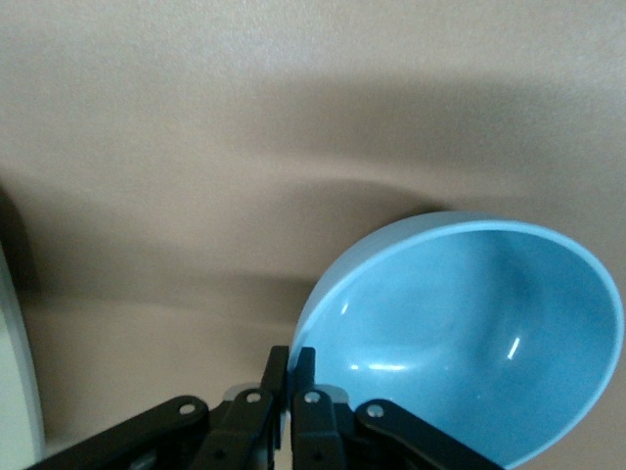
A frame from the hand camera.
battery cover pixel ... no battery cover in view
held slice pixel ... not in this picture
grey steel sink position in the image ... not in this picture
